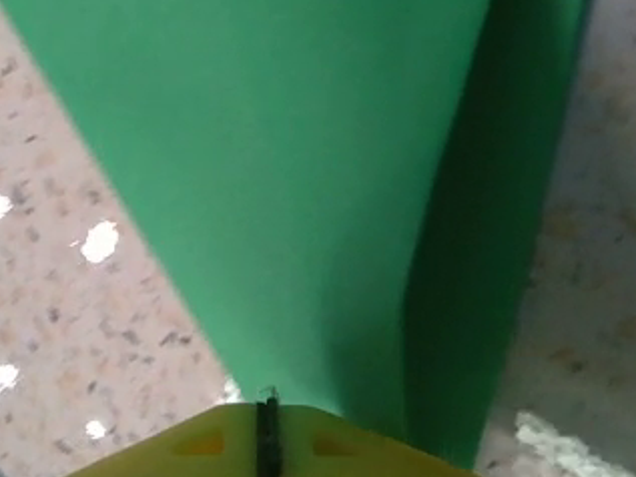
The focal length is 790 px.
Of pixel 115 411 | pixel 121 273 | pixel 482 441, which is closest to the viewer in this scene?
pixel 482 441

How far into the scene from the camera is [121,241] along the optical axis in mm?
128

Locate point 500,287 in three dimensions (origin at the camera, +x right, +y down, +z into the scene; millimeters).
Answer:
(20, 5, 90)

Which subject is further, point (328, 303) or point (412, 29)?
point (328, 303)

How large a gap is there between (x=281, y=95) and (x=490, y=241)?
0.097 ft

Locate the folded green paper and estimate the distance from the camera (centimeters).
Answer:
(358, 67), 8.6 centimeters

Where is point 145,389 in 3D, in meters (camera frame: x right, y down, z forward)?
(-0.031, 0.027, 0.144)

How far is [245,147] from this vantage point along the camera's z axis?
4.00 inches

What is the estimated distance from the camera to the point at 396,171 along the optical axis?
3.54 inches

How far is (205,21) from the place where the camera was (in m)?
0.095

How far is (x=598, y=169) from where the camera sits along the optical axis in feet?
0.260

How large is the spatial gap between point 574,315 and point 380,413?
1.21 inches

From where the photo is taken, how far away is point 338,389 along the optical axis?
0.110 meters

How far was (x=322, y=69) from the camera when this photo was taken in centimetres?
8.9

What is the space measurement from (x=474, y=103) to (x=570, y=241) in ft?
0.058

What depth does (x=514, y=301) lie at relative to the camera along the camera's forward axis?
3.55 inches
